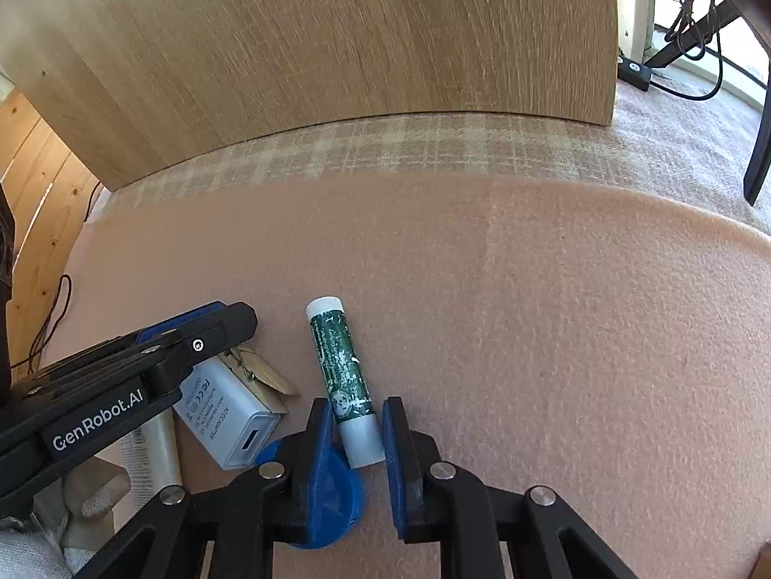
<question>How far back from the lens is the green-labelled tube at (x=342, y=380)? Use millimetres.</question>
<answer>120mm</answer>
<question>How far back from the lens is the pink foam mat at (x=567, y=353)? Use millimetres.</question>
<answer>107mm</answer>
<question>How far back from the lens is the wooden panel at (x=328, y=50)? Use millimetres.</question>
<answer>142mm</answer>
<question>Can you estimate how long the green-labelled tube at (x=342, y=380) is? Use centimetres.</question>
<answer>6.8cm</answer>
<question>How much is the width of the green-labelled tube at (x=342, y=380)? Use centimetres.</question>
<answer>1.5cm</answer>
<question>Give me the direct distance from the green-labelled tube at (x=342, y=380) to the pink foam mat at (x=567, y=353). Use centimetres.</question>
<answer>8.8cm</answer>
